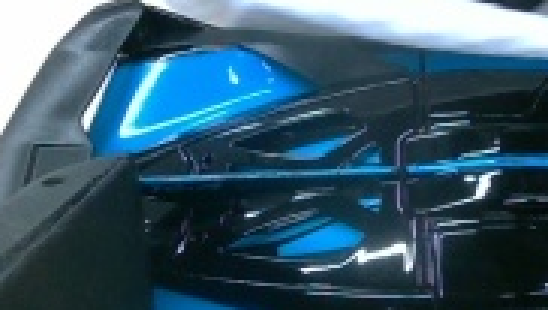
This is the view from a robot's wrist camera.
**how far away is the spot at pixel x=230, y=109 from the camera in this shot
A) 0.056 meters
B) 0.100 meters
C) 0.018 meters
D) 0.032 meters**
B

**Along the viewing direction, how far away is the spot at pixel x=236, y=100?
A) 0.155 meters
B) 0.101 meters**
B

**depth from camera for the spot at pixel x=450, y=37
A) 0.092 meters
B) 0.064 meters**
A

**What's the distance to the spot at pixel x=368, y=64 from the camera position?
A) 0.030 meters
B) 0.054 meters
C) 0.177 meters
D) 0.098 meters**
D

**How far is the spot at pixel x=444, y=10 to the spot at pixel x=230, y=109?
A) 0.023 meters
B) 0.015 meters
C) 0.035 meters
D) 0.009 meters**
C

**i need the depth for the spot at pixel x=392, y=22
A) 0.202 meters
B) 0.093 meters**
B

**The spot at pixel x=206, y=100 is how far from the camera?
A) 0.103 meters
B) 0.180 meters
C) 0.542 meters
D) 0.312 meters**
A

